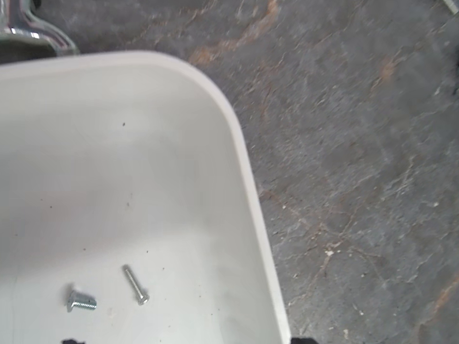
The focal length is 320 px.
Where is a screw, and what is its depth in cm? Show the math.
Pixel: (128, 274)
Opposite edges: (127, 265), (145, 302)
Size in the image = sqrt((145 - 127)^2 + (302 - 265)^2) = 41 px
Actual size: about 2.4 cm
Distance = focal length * actual size / size in the image = 320 * 2.4 / 41 = 18.7 cm
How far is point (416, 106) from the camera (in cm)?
27.6
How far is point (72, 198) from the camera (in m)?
0.199
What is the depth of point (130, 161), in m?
0.209
